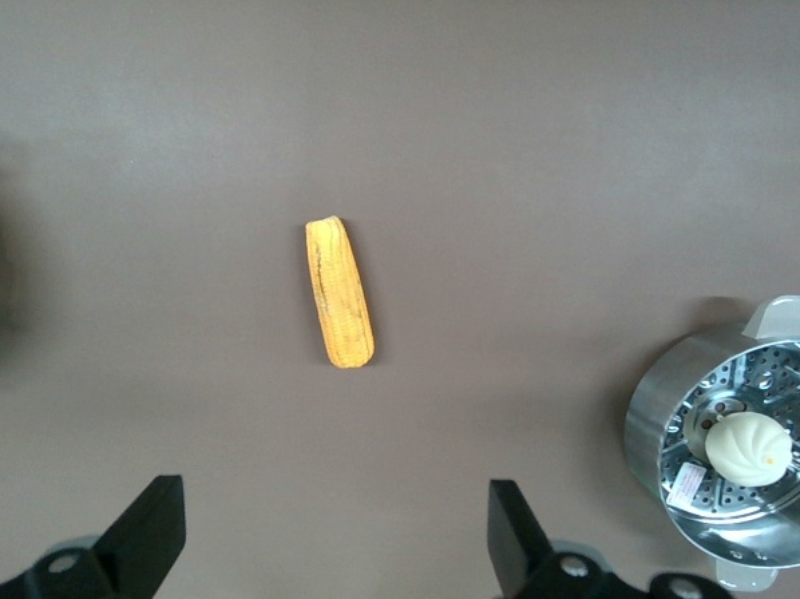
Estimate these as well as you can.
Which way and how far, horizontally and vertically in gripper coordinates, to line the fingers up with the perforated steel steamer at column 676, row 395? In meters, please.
0.304 m to the right, 0.068 m down

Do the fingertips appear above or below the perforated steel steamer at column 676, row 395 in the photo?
below

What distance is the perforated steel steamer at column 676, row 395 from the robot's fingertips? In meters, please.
0.450 m

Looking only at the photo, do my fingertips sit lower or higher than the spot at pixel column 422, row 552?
higher

